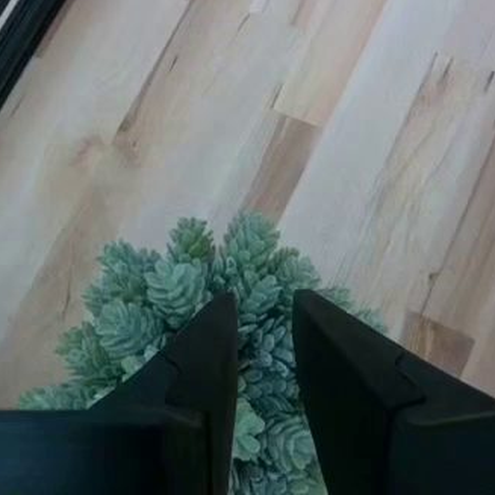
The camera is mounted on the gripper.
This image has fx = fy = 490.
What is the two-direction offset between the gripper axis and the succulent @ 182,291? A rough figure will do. left 1 in and down 1 in
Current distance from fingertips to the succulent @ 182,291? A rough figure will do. 3 in
